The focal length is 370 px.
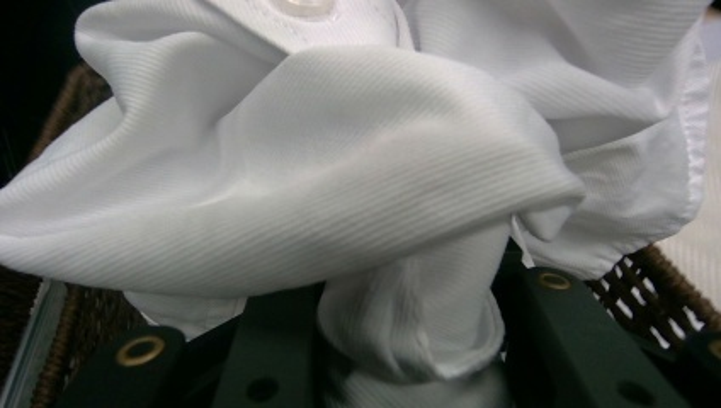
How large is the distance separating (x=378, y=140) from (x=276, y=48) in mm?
32

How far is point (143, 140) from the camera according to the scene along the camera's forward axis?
76mm

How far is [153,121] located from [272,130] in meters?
0.03

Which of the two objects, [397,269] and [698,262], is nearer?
[397,269]

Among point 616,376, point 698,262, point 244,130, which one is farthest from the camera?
point 698,262

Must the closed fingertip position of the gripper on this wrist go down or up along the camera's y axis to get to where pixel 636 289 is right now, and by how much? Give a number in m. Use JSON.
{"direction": "down", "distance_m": 0.028}

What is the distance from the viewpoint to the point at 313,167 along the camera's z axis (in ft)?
0.21

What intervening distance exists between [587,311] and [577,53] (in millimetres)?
52

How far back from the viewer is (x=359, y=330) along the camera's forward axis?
0.06 m

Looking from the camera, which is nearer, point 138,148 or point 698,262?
point 138,148

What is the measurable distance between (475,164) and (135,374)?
59 mm

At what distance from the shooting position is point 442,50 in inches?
3.06

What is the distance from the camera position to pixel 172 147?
7.8 centimetres

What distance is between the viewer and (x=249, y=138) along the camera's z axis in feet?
0.23

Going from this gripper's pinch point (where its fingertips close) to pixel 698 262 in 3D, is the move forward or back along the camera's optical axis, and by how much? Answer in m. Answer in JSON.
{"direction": "forward", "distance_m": 0.137}

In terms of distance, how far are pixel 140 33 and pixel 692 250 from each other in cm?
33.9

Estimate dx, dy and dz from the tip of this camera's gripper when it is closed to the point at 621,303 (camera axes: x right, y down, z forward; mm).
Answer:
(104, 36, 46)

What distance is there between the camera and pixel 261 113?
68mm

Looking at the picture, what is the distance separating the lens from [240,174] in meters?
0.07

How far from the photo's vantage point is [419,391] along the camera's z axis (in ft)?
0.20

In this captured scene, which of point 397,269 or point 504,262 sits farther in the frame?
point 504,262

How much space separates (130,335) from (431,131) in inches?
2.37

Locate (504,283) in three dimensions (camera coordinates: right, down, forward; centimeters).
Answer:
(3.1, 1.7, 7.9)

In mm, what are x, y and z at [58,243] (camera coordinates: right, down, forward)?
(-55, 7, 66)

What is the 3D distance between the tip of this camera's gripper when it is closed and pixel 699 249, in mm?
272

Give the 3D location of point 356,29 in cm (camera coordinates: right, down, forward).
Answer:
(-0.1, -3.6, 7.7)

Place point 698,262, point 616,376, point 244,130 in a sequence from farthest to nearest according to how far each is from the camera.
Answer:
point 698,262
point 244,130
point 616,376
